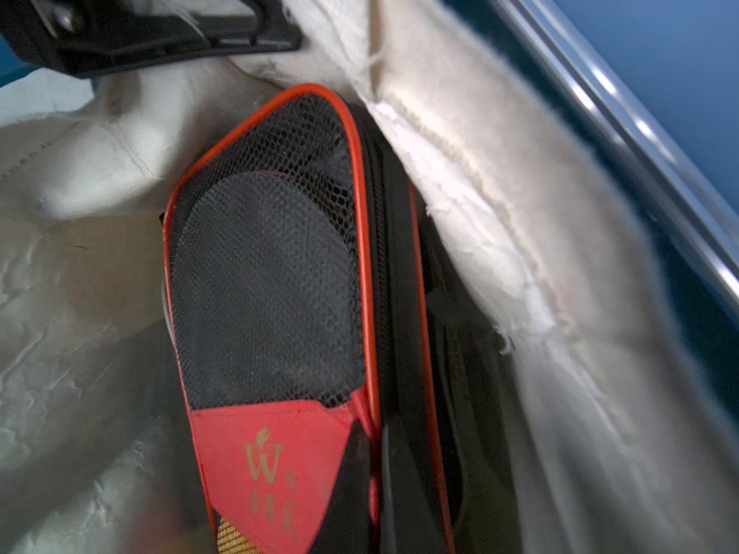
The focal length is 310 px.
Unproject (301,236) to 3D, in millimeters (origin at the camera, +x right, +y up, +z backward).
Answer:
(-24, 13, -108)

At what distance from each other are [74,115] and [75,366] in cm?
15.0

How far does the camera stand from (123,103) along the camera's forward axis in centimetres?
11.6

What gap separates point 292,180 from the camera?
10.9 cm

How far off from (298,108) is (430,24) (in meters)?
0.051

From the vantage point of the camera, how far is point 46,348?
17.4 centimetres

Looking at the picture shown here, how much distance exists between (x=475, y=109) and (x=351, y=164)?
36mm

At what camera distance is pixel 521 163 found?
0.248ft

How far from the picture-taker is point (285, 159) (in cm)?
11.1

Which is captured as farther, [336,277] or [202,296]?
[202,296]

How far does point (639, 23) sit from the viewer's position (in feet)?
1.039

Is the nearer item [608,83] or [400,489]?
[400,489]

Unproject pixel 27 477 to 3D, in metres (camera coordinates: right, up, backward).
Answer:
(-0.191, -0.104, -0.172)

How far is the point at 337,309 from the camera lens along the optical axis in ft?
0.330

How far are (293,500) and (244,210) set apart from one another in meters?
0.108

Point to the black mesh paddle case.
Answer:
[263,288]

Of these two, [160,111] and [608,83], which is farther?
[608,83]

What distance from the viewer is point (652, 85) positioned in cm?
32.9
